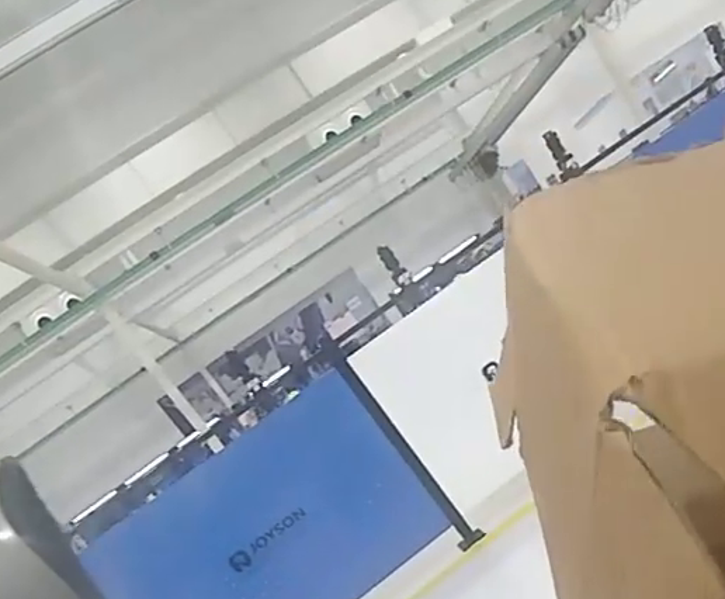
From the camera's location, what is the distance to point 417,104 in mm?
6045

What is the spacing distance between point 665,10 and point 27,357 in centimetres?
568.6

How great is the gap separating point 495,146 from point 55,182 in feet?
11.038

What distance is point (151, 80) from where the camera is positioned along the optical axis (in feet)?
18.231

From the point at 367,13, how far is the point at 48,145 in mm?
2559

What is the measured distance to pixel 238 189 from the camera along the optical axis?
6.067 m

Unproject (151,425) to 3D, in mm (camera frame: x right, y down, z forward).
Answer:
(-1626, 966, 5397)

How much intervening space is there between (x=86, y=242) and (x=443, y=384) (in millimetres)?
3708

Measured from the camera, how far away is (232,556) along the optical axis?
3.148 m

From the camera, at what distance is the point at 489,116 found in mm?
5976

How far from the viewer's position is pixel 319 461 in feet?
10.517

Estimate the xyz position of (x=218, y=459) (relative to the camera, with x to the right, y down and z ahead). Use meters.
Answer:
(-0.680, 0.739, 3.213)

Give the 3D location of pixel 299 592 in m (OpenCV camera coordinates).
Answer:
(-0.328, 1.397, 3.137)

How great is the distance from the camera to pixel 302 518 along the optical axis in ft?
10.425

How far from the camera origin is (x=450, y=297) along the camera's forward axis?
3279 mm

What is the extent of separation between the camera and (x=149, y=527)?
3.162 m
